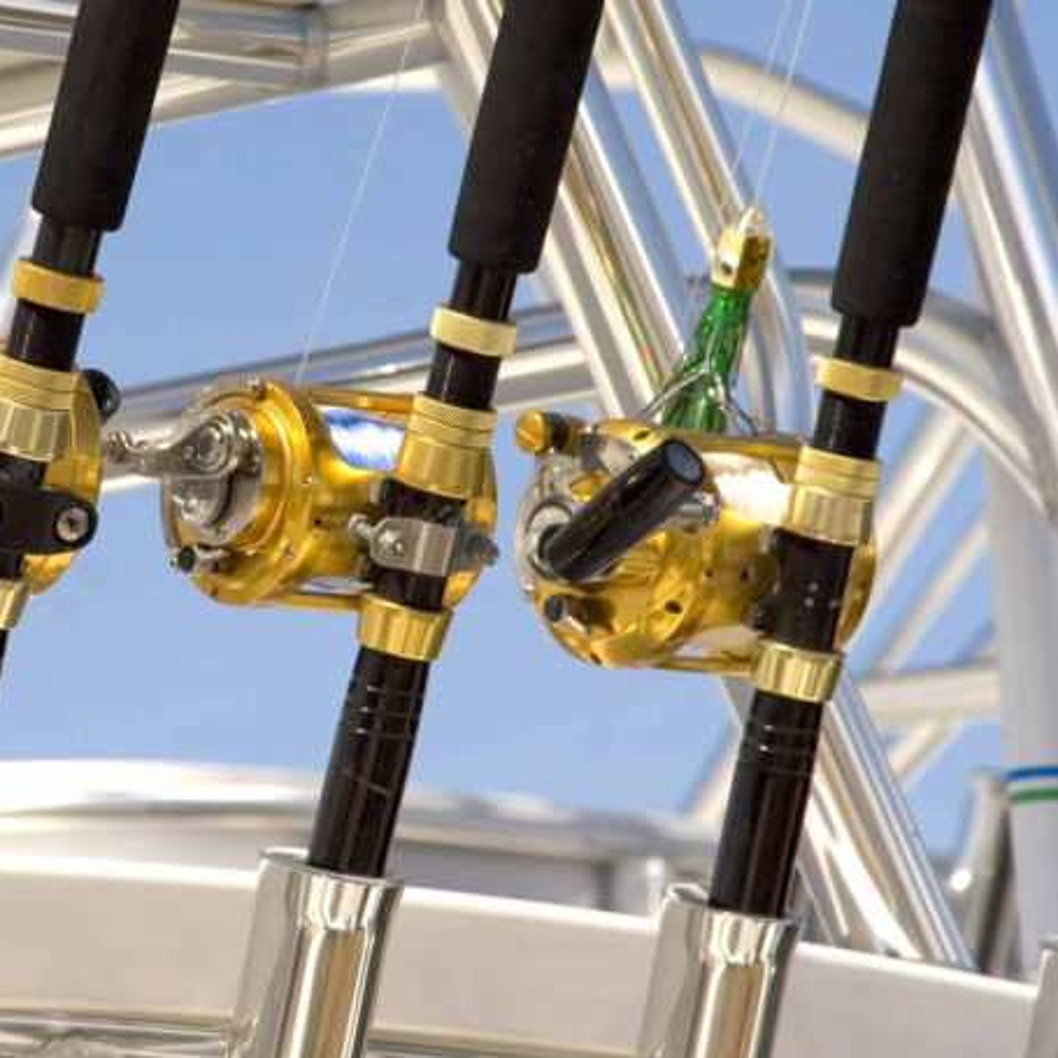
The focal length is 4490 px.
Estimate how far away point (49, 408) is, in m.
1.824
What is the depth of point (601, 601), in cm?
197.2
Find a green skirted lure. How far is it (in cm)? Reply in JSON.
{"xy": [719, 336], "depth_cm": 207.4}
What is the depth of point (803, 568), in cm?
196.3
